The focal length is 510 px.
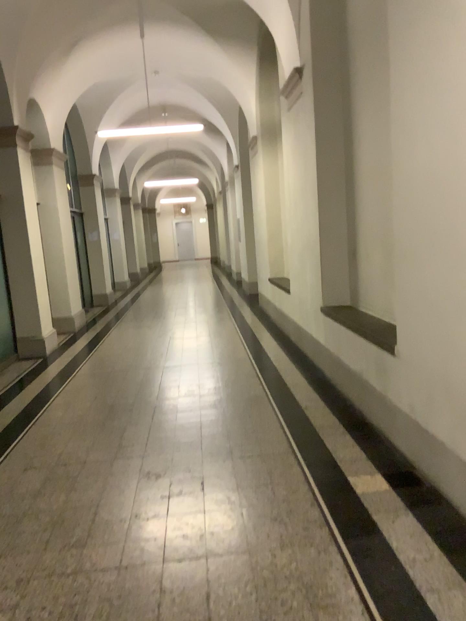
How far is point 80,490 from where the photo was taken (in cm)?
311

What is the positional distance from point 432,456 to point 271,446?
3.63 ft

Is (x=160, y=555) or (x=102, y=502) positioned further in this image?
(x=102, y=502)

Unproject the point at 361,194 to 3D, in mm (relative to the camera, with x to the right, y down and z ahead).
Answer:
(1134, -959, 4504)

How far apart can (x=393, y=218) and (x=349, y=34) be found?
2176 millimetres

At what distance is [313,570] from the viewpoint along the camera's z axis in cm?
222

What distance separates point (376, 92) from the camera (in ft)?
12.7

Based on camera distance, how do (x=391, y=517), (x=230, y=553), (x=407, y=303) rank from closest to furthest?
(x=230, y=553), (x=391, y=517), (x=407, y=303)

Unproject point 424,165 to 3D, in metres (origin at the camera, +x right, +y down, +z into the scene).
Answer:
(0.98, -0.70, 2.62)

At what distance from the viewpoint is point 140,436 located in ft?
12.7

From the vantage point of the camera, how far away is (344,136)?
467 centimetres

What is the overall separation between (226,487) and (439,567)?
1.23 m

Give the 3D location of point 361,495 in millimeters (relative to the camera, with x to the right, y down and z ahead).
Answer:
(707, 1044, 2809)

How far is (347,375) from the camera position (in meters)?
4.36

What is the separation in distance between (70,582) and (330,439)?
1.95m

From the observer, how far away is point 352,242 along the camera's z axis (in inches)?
191

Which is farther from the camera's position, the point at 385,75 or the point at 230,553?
the point at 385,75

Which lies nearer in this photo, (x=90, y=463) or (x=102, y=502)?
(x=102, y=502)

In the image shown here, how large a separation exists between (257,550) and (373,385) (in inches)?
68.9

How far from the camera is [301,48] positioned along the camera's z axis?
489cm

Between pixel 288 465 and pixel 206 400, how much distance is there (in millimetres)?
1525

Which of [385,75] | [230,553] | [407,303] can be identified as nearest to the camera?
[230,553]

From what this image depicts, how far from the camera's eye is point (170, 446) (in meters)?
3.66
